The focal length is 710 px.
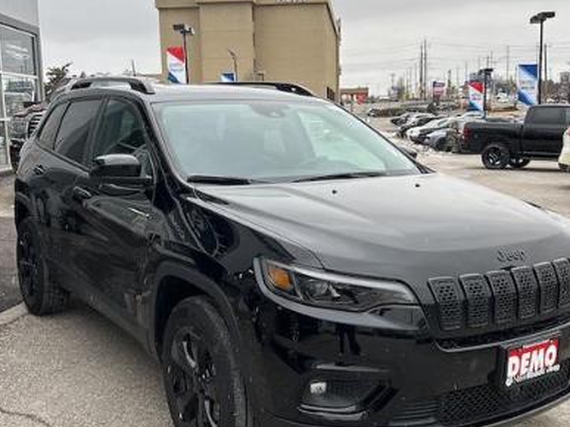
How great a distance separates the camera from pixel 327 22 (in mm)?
56450

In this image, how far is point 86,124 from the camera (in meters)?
4.92

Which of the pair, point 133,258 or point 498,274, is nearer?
point 498,274

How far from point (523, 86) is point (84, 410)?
98.3ft

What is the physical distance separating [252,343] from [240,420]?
37cm

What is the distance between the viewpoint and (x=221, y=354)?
9.90 feet

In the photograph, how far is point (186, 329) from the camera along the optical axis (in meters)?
3.30

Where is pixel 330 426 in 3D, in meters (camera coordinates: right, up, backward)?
(0.18, -0.84, -2.77)

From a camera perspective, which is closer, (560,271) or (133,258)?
(560,271)

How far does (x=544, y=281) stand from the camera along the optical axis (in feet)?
9.77

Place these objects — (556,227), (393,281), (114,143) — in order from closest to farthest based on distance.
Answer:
(393,281) → (556,227) → (114,143)

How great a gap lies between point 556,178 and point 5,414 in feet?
52.2

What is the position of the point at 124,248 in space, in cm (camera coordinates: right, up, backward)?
(-88, -19, -390)

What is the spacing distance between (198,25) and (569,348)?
53.8 meters

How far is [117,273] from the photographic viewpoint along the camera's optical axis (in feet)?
13.2

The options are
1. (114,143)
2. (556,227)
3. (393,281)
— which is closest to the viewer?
(393,281)

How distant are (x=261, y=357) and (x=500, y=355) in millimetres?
954

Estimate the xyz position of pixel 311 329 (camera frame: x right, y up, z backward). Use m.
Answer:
(0.10, -0.44, -2.71)

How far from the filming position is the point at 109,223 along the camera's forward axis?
411 cm

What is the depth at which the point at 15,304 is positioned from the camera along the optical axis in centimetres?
587

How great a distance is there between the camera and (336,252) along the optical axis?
281cm

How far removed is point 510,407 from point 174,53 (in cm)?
1811

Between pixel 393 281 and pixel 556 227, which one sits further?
pixel 556 227
